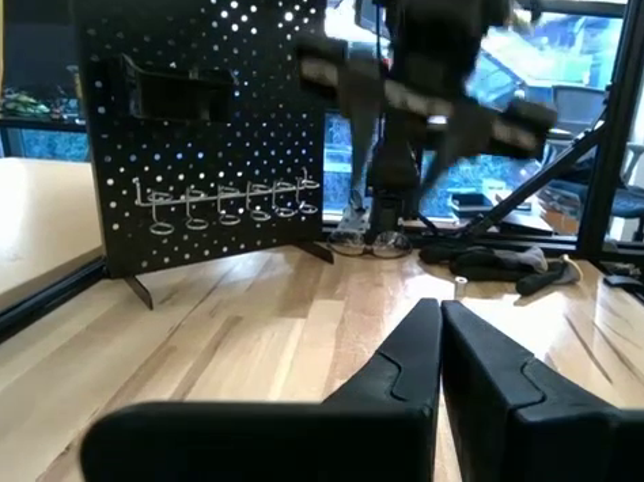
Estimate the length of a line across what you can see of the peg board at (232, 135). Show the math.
Actual size ≈ 28.4 cm
Edge pixels: (88, 135), (324, 135)
Apparent size = 324 - 88 = 236 px
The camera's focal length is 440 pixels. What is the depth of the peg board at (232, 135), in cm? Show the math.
Distance = focal length · actual size / apparent size = 440 · 28.4 / 236 = 52.9 cm
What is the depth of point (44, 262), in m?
0.597
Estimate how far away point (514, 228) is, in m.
0.843
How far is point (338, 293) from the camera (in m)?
0.567
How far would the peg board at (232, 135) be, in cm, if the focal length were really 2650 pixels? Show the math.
Distance = focal length · actual size / apparent size = 2650 · 28.4 / 236 = 318.9 cm
